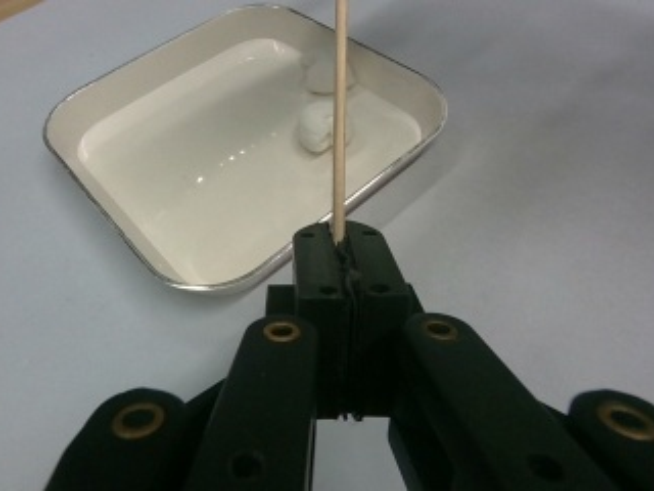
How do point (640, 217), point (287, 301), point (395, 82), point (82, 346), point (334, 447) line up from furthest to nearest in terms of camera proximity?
point (395, 82) → point (640, 217) → point (82, 346) → point (334, 447) → point (287, 301)

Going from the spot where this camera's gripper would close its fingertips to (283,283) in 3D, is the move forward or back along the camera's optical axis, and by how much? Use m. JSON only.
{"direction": "forward", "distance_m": 0.062}

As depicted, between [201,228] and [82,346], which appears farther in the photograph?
[201,228]

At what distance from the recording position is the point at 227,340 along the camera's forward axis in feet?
0.530

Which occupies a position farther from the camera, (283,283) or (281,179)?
(281,179)

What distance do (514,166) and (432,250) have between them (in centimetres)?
6.0

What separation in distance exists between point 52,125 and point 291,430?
0.215 metres

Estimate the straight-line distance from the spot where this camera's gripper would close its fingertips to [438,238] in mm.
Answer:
83

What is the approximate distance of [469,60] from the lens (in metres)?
0.247

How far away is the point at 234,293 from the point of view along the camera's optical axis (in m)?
0.172

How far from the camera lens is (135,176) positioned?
20.6cm

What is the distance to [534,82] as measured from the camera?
235 mm

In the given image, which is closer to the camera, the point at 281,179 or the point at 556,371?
the point at 556,371

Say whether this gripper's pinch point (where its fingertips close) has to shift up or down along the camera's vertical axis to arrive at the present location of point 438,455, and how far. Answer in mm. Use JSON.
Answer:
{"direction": "down", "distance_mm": 22}

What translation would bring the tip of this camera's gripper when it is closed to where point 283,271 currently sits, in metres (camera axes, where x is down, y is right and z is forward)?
(0.003, -0.018, 0.062)

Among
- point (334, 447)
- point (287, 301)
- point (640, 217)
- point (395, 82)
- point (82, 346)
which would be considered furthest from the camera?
point (395, 82)

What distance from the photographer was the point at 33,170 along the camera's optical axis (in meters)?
0.214

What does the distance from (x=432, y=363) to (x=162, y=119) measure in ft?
0.687

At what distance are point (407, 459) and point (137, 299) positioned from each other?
0.133m

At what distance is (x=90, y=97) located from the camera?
0.221 metres

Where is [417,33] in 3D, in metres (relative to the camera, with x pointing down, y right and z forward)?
(-0.124, 0.053, 0.264)

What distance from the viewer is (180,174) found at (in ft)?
0.676

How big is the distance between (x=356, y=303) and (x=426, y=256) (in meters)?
0.106

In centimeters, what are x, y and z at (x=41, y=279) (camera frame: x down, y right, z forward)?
(1.4, -12.1, 17.8)

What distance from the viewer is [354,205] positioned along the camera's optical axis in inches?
7.41

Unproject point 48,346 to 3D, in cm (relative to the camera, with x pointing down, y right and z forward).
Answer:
(3.9, -10.7, 16.1)

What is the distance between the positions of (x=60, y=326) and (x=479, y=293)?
0.162m
